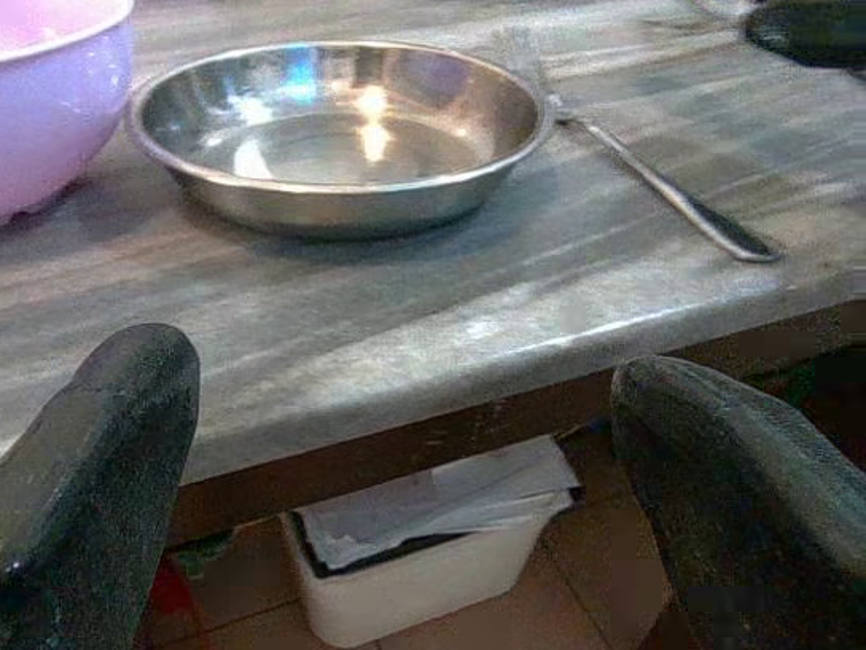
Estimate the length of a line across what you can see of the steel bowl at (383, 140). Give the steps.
Physical span ≈ 13.7 cm
Endpoints: (136, 140), (542, 140)
Apparent span = 542 − 136 = 406 px
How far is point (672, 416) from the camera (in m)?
0.08
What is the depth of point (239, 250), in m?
0.22
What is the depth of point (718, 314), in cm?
20.4
